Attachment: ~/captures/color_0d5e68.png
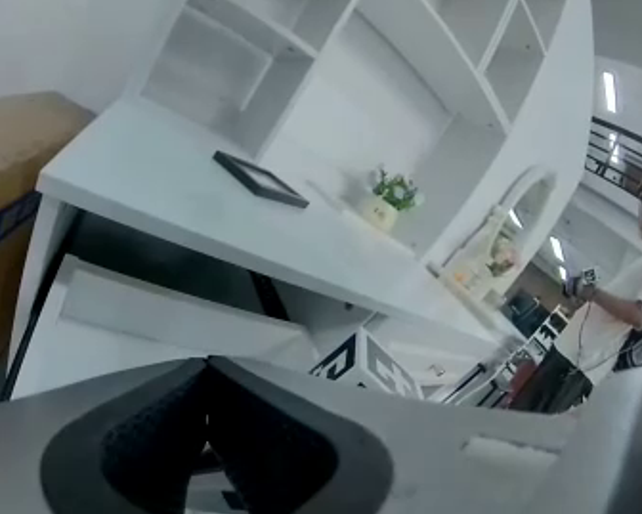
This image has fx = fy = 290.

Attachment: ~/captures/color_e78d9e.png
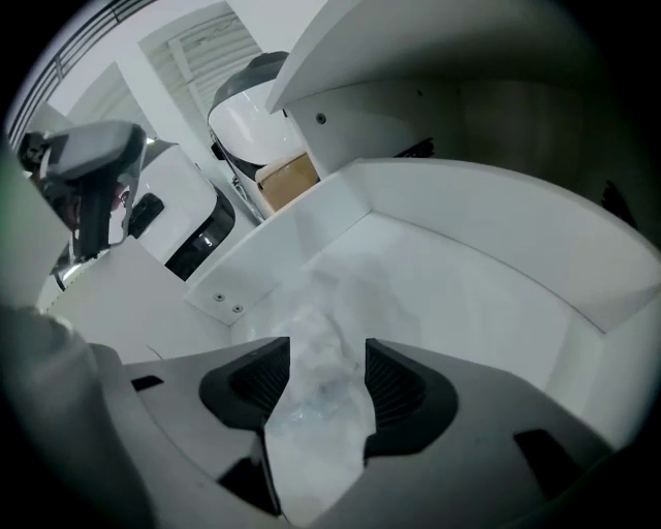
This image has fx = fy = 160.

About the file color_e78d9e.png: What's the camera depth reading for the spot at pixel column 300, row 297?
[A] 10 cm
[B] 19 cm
B
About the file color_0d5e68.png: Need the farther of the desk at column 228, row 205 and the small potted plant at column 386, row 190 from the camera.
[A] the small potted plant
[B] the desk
A
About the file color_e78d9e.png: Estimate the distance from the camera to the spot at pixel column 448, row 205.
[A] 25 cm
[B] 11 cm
B
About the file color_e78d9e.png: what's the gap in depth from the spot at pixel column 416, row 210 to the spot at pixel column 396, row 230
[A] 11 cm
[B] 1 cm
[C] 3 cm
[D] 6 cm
C
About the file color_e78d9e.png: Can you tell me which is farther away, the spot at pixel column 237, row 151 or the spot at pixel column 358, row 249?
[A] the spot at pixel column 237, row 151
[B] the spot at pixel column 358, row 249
A
